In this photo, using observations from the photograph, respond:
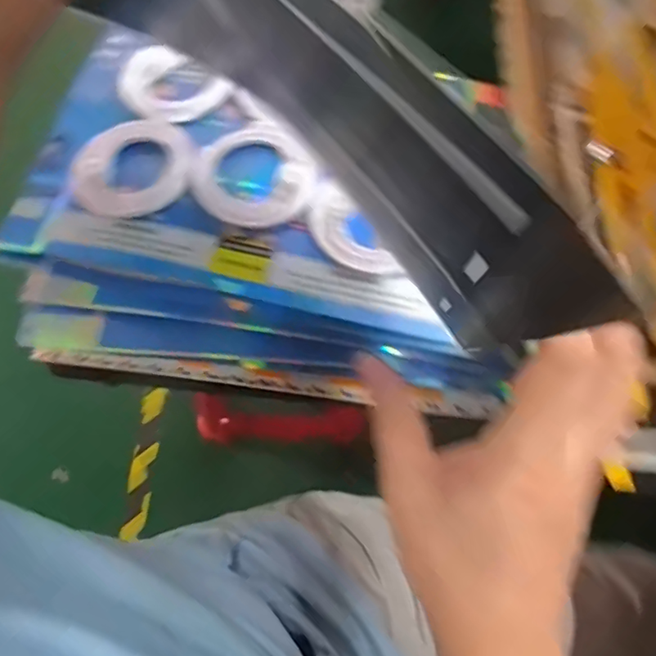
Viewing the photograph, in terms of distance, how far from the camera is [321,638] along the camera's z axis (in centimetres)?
42.9

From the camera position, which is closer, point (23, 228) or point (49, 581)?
point (49, 581)

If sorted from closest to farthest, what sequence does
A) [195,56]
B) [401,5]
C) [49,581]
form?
[49,581], [195,56], [401,5]

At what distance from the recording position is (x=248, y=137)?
0.608 m

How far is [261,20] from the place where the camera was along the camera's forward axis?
62.4 centimetres

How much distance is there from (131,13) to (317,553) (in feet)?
1.927

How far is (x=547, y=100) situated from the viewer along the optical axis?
546 millimetres

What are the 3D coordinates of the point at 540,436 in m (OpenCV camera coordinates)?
(0.078, 0.041, 0.215)

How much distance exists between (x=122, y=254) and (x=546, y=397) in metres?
0.477

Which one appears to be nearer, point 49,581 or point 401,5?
point 49,581

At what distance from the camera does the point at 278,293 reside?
570 millimetres

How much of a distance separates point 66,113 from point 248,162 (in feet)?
0.873

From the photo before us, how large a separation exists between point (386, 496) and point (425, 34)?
1786 mm

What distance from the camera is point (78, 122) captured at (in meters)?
0.673

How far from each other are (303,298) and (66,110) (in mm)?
411

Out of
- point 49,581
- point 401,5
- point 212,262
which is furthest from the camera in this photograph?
point 401,5

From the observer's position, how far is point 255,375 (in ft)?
2.093

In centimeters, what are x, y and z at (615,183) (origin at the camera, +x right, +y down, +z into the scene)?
(20.5, -10.5, 41.7)

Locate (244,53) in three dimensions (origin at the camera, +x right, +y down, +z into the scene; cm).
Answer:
(-10.3, -33.1, 64.8)

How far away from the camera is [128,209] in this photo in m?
0.567

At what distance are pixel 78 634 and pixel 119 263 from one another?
0.395m

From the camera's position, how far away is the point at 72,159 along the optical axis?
604 millimetres

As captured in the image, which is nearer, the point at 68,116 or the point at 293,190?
the point at 293,190
